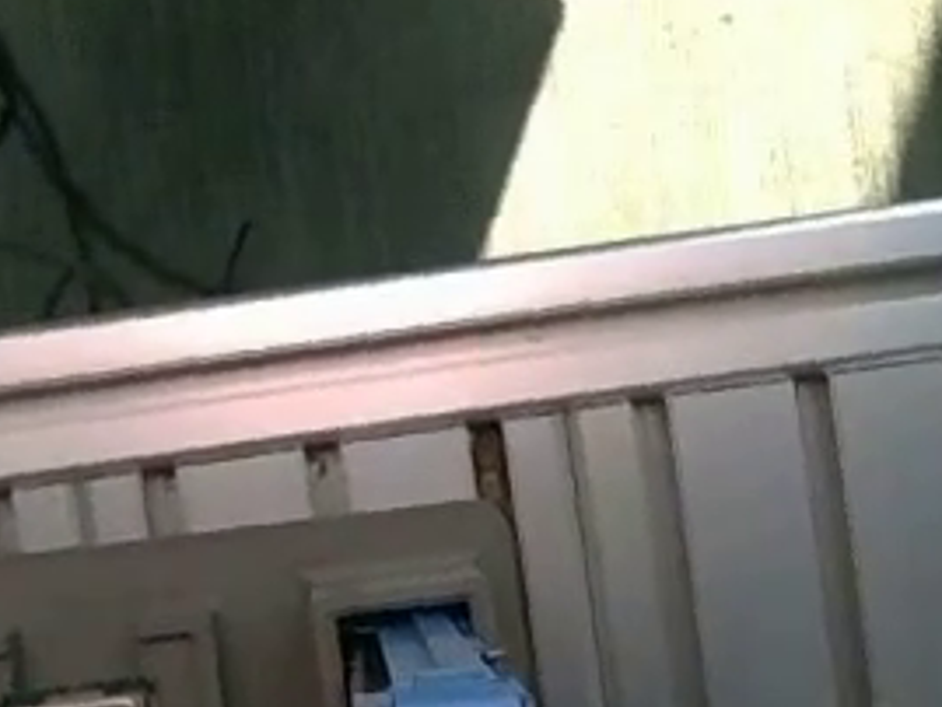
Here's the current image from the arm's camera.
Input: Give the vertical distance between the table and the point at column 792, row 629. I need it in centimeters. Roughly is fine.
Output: 0 cm
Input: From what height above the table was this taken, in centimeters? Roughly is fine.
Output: 33 cm
